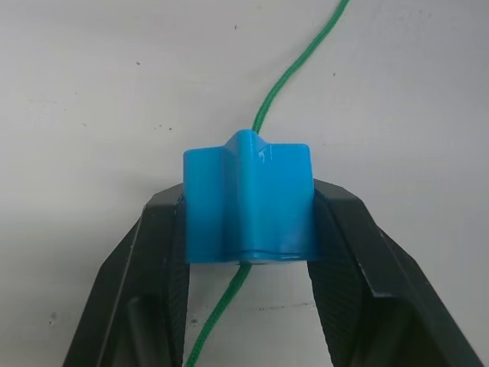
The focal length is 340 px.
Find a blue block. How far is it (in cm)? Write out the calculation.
Position in the image: (248, 204)
Opposite edges: (248, 129), (251, 261)
Size in pixels = sqrt((251 - 248)**2 + (261 - 129)**2) = 132 px
Actual size ~ 3.2 cm
Depth = focal length * actual size / size in pixels = 340 * 3.2 / 132 = 8.2 cm
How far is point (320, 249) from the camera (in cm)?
7.7
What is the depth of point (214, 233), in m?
0.08
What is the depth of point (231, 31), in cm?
15.1
